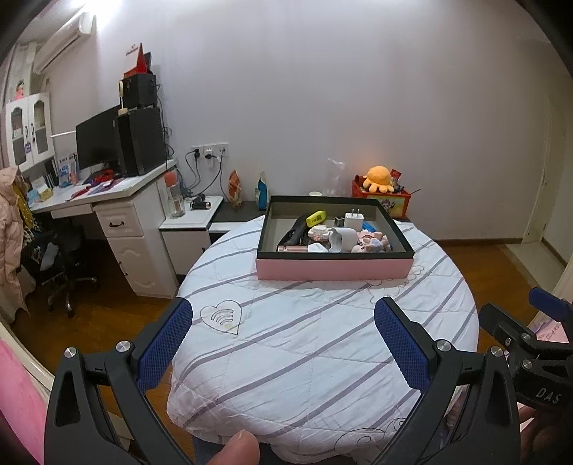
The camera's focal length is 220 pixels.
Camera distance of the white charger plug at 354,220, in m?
0.463m
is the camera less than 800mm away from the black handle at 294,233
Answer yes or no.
Yes
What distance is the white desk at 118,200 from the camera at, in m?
0.845m
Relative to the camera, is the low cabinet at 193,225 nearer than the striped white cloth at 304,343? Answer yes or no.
No
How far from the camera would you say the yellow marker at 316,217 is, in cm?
49.8cm
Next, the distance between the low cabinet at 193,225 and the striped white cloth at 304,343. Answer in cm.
98.9cm
